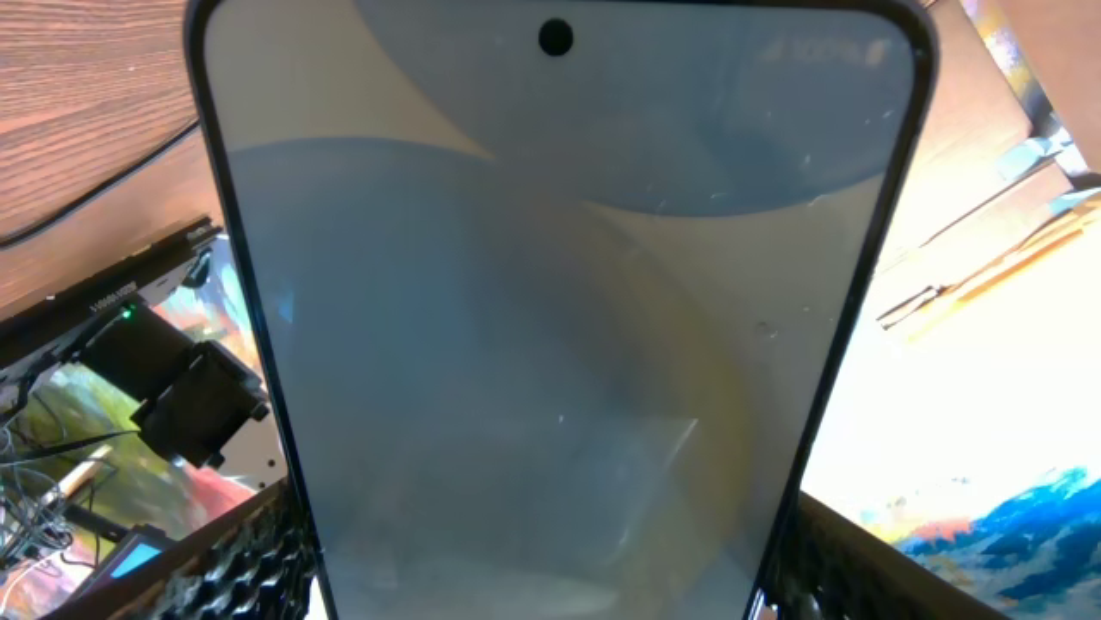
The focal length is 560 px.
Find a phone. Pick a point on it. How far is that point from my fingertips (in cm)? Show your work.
Where the fingertips would meet: pixel (546, 509), depth ≈ 9.5 cm
Phone: pixel (551, 310), depth ≈ 7.2 cm
Ahead = object depth - fingertip depth = 7.2 - 9.5 = -2.3 cm
Right of the fingertips ≈ 0.1 cm
Down from the fingertips ≈ -3.4 cm
Straight-line distance = √(ahead² + right² + down²) = √((-2.3)² + 0.1² + (-3.4)²) = 4.1 cm
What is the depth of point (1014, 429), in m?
1.059
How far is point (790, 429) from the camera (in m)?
0.078
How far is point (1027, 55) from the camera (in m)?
0.718
